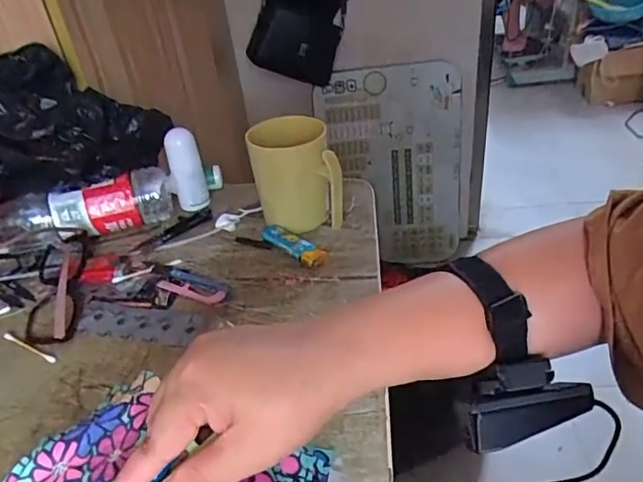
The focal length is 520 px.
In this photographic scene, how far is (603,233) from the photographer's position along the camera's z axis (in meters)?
0.292

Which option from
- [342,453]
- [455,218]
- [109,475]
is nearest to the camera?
[109,475]

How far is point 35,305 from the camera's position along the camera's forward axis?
502 mm

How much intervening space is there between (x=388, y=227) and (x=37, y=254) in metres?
1.143

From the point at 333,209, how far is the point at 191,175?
182 millimetres

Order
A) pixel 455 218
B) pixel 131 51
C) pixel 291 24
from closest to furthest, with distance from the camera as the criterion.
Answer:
pixel 131 51, pixel 291 24, pixel 455 218

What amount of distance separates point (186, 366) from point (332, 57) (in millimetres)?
1263

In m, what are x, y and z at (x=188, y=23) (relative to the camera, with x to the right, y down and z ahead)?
(-0.229, -0.375, 0.900)

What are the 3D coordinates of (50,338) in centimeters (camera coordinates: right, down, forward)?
(-24.0, 8.7, 46.1)

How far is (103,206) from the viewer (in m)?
0.573

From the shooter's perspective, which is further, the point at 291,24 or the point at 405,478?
the point at 291,24

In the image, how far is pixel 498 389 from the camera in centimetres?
28.1

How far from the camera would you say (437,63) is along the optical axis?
1.379 metres

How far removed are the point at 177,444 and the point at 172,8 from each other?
0.761m

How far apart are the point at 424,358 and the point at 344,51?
1.236 metres

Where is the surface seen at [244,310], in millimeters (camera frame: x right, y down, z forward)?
(-71, 64, 479)

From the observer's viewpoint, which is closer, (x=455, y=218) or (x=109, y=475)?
(x=109, y=475)

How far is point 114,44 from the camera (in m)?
0.675

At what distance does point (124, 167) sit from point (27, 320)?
0.197m

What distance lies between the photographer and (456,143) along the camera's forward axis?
60.72 inches

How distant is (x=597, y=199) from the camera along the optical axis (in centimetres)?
201.6

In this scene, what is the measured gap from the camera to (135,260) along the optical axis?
1.809 feet
